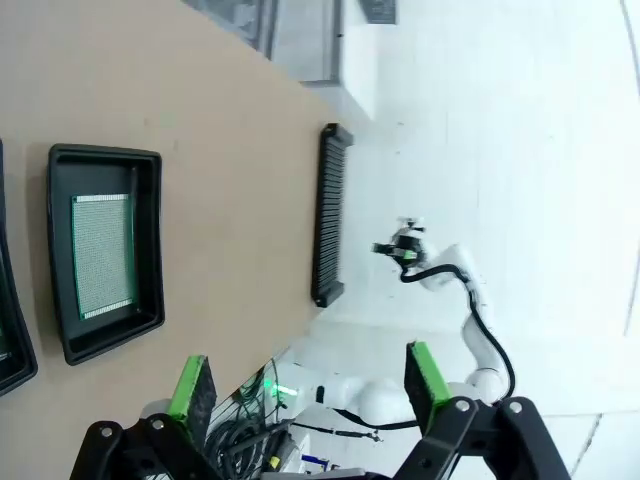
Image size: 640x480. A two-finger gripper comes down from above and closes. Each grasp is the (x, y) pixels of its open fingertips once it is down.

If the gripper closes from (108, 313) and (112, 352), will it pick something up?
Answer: Yes

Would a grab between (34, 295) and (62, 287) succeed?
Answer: Yes

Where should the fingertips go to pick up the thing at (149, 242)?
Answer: [[32, 295], [65, 280]]

